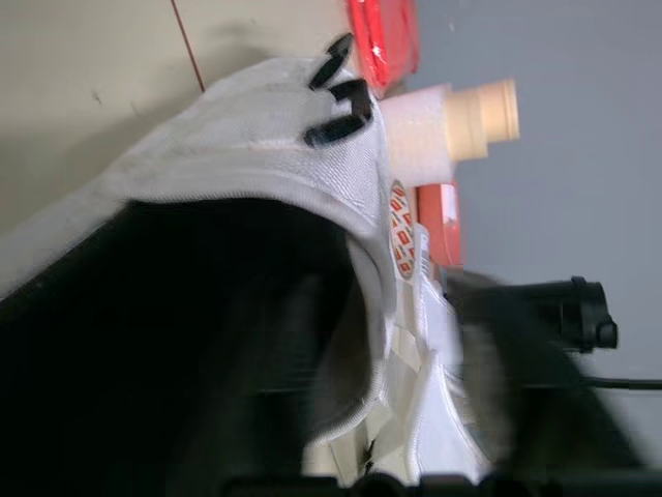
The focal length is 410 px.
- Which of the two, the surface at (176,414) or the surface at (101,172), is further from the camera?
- I think the surface at (101,172).
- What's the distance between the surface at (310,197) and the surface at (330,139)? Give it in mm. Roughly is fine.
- It comes to 17 mm.
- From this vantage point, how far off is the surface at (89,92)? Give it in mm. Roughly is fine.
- Roughly 111 mm.
